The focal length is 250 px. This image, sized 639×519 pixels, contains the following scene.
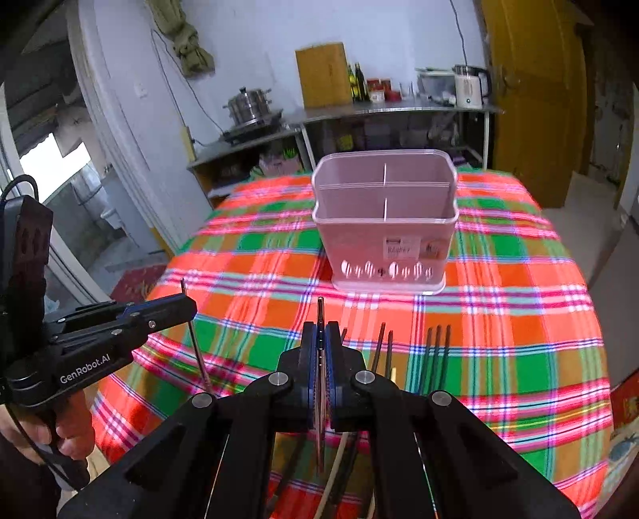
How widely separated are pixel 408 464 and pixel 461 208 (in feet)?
1.324

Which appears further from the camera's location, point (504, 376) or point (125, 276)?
point (125, 276)

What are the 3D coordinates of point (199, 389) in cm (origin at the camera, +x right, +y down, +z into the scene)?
(-14.6, 15.0, 25.0)

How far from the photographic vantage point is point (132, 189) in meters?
1.064

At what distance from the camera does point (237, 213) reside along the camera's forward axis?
1.739ft

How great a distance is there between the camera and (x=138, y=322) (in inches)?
4.57

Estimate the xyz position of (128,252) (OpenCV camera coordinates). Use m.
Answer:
(-2.143, -0.180, 2.177)

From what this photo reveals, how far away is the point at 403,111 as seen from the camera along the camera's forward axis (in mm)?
977

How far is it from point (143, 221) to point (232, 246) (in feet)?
5.406

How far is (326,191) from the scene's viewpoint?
26.1cm

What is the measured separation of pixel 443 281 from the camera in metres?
0.278

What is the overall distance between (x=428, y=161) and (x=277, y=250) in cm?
25.9

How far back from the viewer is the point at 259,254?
398mm

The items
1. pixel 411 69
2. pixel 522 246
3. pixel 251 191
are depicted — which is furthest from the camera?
pixel 411 69

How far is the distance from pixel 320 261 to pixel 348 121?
1.365 meters

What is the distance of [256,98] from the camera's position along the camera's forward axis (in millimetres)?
1143

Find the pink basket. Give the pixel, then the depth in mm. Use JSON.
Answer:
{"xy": [383, 240], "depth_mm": 238}

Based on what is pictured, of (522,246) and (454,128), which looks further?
(454,128)
